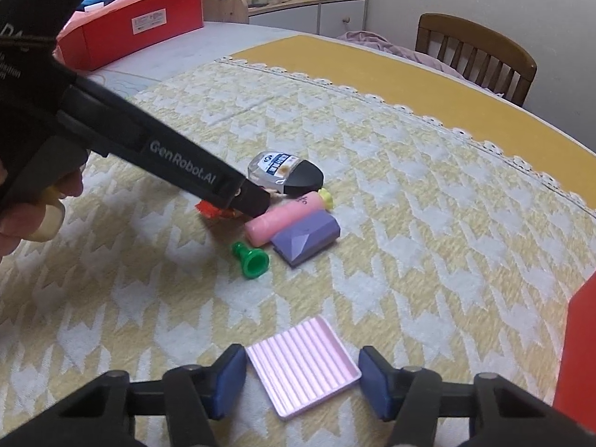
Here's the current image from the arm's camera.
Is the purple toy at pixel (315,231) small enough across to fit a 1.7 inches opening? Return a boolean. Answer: True
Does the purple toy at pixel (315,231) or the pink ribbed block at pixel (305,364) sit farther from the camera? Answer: The purple toy.
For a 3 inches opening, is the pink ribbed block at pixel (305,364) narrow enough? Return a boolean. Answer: True
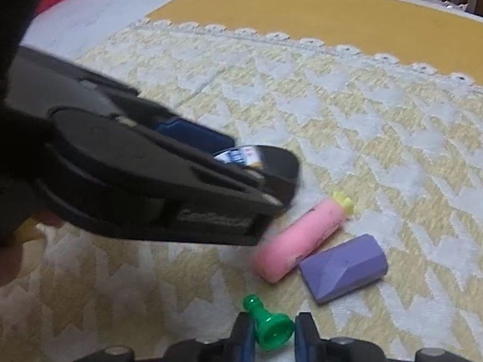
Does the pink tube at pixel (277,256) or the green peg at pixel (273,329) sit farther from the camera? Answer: The pink tube.
